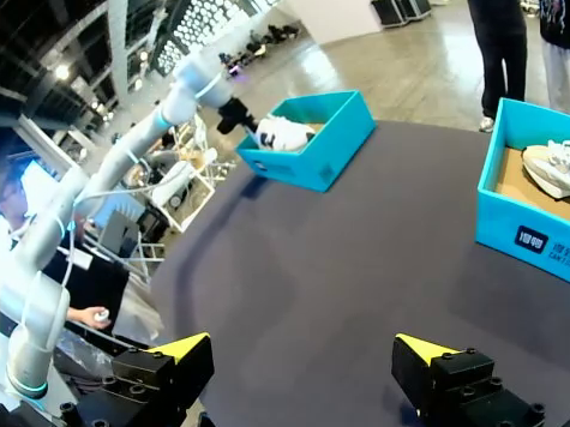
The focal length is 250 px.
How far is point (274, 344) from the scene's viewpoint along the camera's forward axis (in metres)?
0.48

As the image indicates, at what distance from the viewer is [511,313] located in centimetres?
25.8

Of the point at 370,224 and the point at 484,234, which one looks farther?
the point at 370,224

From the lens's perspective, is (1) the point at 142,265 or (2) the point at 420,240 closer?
(2) the point at 420,240

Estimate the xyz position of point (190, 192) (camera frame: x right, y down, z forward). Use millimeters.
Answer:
(-1409, -339, 3580)

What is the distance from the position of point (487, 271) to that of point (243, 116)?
2.519ft

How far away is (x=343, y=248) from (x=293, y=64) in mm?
5619

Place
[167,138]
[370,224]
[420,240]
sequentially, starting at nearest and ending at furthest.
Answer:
[420,240], [370,224], [167,138]

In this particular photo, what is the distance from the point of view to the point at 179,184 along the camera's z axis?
6.381 ft

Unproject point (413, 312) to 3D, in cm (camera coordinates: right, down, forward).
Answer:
(22.1, 16.6, 36.9)

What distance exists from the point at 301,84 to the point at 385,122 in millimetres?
3655

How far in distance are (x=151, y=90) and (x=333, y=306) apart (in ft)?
26.40

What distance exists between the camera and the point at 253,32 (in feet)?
19.82

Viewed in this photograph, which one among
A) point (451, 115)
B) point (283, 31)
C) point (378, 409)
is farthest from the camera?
point (283, 31)

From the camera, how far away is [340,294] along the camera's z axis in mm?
473

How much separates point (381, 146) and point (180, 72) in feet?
2.01

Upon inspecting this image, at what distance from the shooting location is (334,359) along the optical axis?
1.298ft

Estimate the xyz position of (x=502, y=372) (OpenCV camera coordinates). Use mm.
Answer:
(326, 227, 214)

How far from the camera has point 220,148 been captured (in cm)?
407.6

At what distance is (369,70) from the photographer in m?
2.98

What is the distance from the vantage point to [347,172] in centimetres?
68.4

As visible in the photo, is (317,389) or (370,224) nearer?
(317,389)

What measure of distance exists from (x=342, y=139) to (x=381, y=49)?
3939mm
